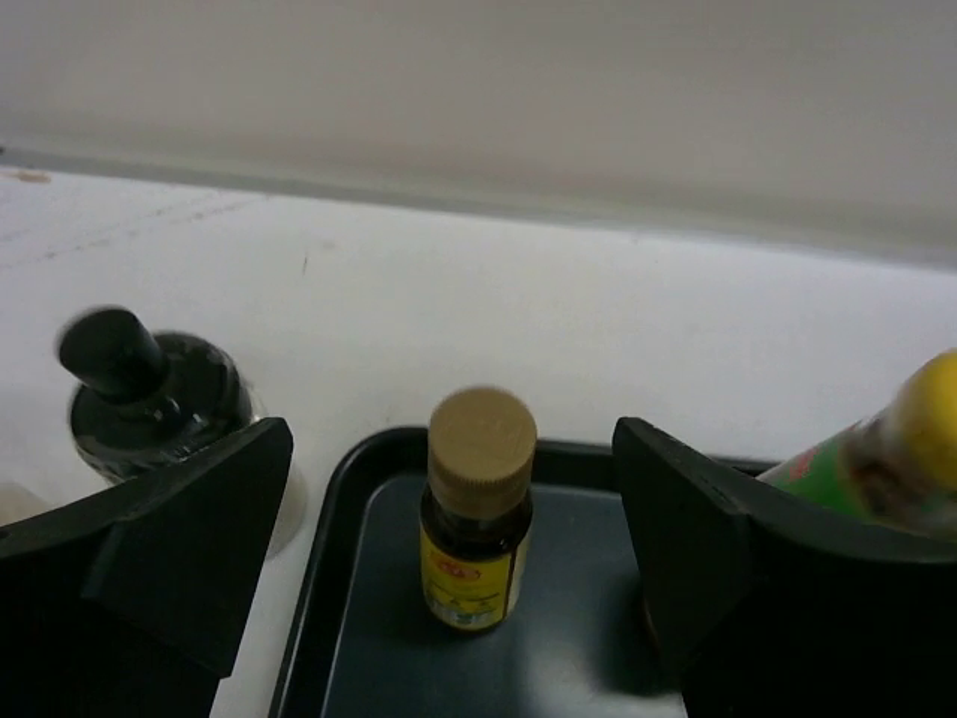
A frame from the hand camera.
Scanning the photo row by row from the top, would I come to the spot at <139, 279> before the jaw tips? Yes
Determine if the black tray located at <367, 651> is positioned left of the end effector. Yes
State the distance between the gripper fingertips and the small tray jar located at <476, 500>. Roughly 0.019 m
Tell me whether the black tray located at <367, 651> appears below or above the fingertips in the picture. Below
